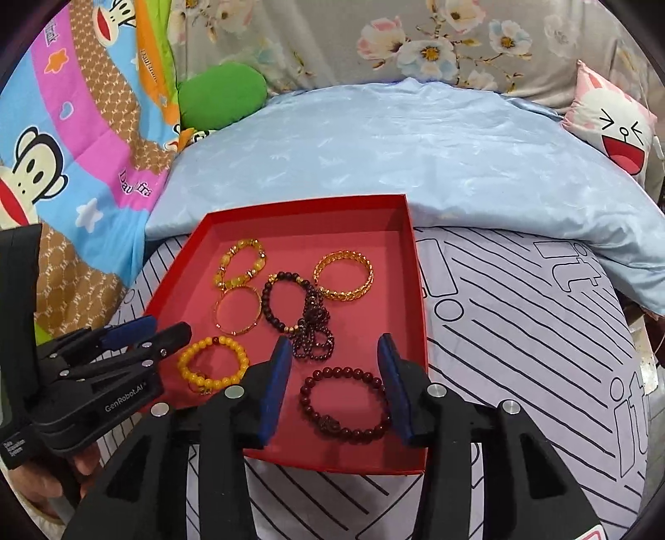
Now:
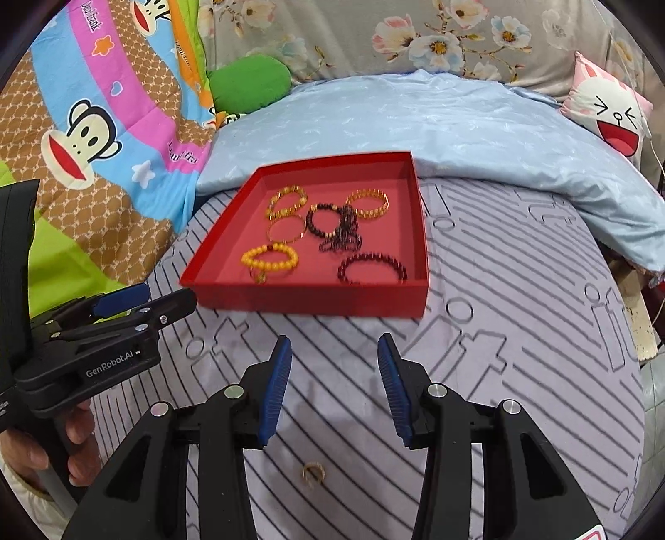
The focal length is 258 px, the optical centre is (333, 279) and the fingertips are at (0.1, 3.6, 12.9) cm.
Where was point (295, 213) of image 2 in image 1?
[249, 284]
